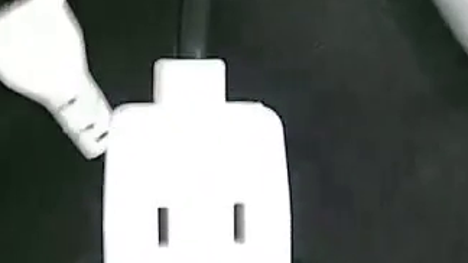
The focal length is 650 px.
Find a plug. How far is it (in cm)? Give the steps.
Location: (31, 41)
Edge pixels: (0, 80), (65, 2)
Apparent size = sqrt((65 - 0)^2 + (80 - 2)^2) = 102 px
Real size: about 2.2 cm
Depth = focal length * real size / apparent size = 650 * 2.2 / 102 = 14.0 cm
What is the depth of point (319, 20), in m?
0.153
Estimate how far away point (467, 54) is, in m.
0.164
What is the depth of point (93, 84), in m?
0.145
